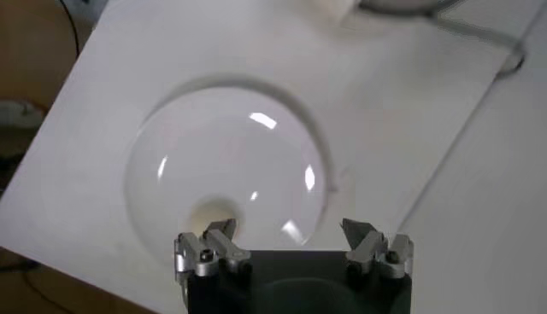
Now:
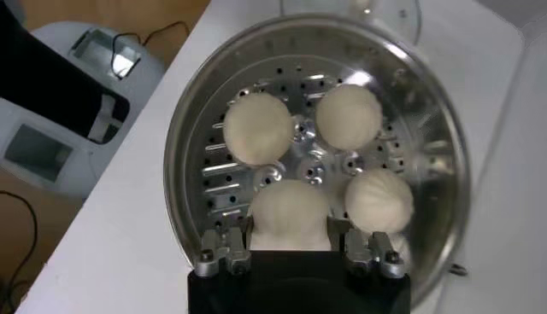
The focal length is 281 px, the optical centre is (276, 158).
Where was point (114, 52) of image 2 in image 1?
out of view
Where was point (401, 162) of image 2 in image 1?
out of view
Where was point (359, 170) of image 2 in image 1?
out of view
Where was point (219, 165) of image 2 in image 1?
out of view
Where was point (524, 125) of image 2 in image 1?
out of view
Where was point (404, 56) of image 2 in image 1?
out of view
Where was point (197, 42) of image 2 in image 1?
out of view
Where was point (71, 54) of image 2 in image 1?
out of view
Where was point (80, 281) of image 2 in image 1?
[141, 23]
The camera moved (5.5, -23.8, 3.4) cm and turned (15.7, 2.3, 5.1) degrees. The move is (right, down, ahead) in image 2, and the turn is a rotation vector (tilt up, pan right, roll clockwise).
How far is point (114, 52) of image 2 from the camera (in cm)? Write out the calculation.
In image 1: out of view, so can't triangulate
Depth ≈ 97.6 cm
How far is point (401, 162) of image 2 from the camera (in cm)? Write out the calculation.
In image 1: out of view, so can't triangulate
Depth ≈ 34.2 cm
